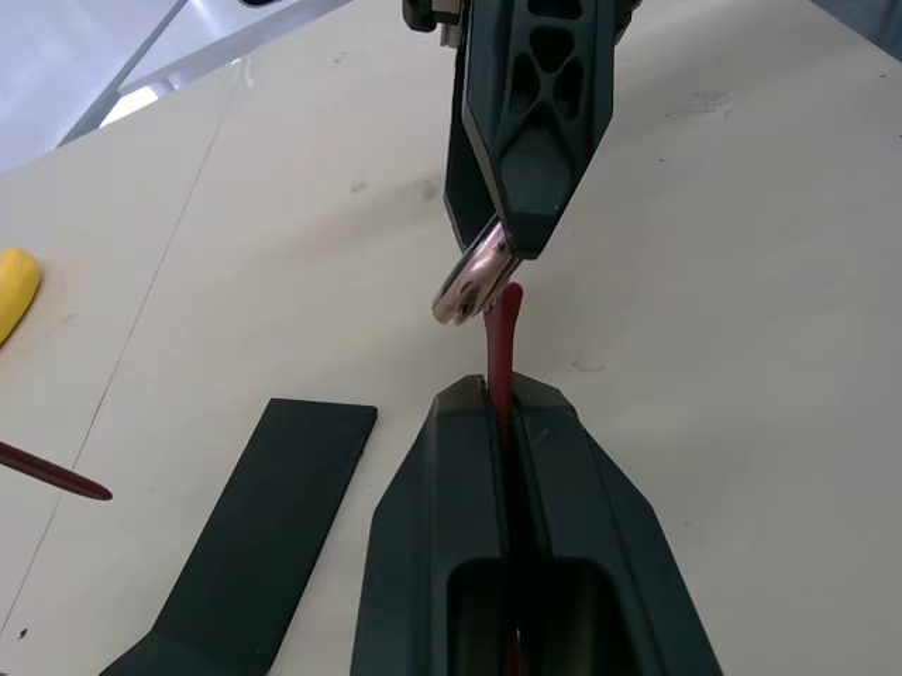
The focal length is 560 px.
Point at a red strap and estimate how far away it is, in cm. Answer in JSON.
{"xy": [499, 345], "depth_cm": 8.3}
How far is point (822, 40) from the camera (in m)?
0.248
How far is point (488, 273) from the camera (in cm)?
9.8
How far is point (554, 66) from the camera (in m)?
0.096
